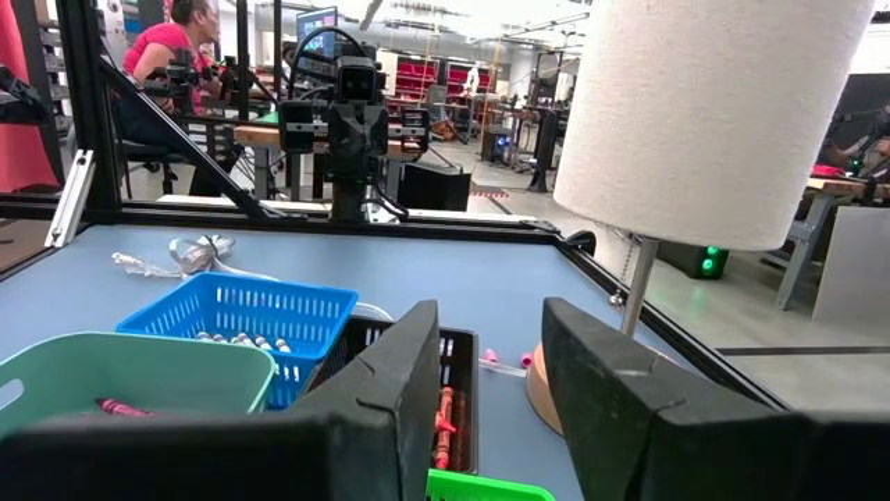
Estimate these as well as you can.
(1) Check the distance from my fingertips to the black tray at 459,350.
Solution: 27.2cm.
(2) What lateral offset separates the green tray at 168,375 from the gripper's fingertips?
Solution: 20.6cm to the left.
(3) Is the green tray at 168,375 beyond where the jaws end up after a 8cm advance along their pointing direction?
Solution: Yep.
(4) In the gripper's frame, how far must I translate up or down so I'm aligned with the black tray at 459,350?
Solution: 15.2cm down.
